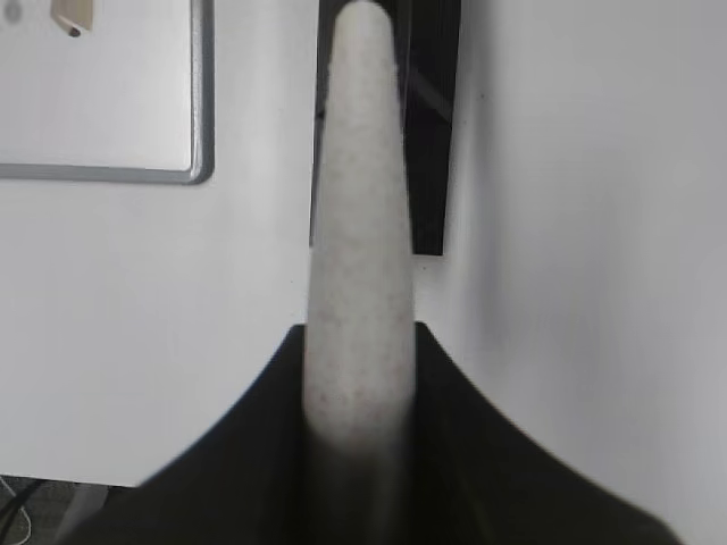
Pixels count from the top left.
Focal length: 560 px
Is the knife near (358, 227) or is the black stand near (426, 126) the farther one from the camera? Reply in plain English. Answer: Of the knife near (358, 227) and the black stand near (426, 126), the one farther from the camera is the black stand.
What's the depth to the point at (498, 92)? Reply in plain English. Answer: From the look of it, the point at (498, 92) is 12.4 inches from the camera.
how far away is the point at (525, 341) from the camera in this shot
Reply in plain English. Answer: The distance from the camera to the point at (525, 341) is 13.1 inches.
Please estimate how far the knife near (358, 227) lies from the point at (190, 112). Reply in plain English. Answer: The actual distance between the knife near (358, 227) and the point at (190, 112) is close to 10.4 inches.
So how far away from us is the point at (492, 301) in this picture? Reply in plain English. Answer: The estimated depth of the point at (492, 301) from the camera is 13.0 inches.
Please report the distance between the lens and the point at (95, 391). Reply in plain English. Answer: The point at (95, 391) appears at a camera distance of 13.7 inches.
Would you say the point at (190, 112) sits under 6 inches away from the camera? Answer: no
